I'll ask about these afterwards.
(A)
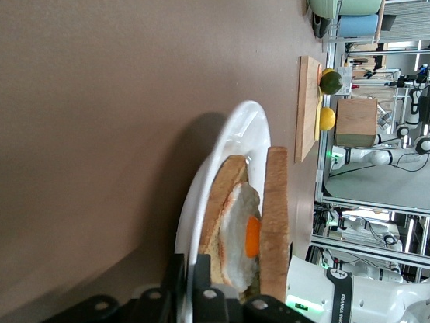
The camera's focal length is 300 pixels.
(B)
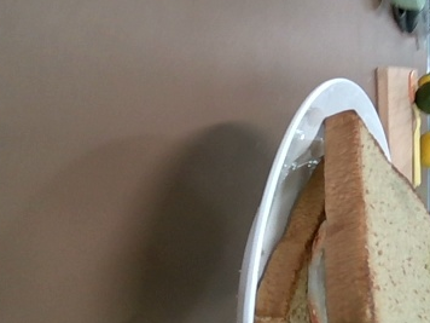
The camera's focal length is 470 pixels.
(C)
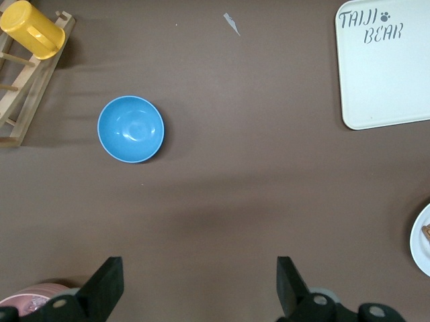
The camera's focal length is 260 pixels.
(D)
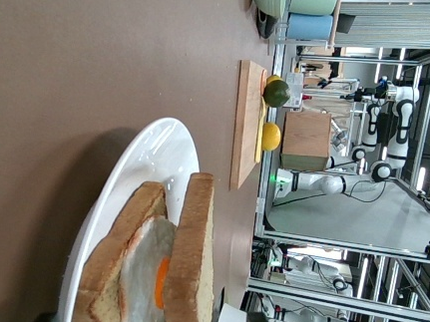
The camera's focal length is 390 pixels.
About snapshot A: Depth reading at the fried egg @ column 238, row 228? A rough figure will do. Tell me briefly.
Around 19 centimetres.

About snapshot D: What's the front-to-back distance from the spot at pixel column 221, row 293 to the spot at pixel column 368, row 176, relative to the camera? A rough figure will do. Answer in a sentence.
Depth difference is 164 centimetres.

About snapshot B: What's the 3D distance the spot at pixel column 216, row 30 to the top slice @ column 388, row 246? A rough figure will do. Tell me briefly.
Around 16 centimetres, point to point.

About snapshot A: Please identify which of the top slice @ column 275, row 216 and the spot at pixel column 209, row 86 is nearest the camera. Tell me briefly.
The top slice @ column 275, row 216.

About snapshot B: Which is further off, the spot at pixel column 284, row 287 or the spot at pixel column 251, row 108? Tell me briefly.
The spot at pixel column 251, row 108, by depth.

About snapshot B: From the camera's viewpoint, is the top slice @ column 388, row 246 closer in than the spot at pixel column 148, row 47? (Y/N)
Y

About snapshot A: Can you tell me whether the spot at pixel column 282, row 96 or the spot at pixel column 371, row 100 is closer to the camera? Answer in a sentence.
I'd say the spot at pixel column 282, row 96.

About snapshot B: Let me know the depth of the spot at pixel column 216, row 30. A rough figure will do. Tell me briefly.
Looks like 27 centimetres.

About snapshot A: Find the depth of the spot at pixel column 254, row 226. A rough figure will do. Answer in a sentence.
I'd say 19 centimetres.

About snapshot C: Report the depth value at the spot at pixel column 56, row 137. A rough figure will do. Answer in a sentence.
The spot at pixel column 56, row 137 sits about 57 centimetres away.

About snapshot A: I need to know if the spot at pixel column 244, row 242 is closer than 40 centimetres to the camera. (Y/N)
Y

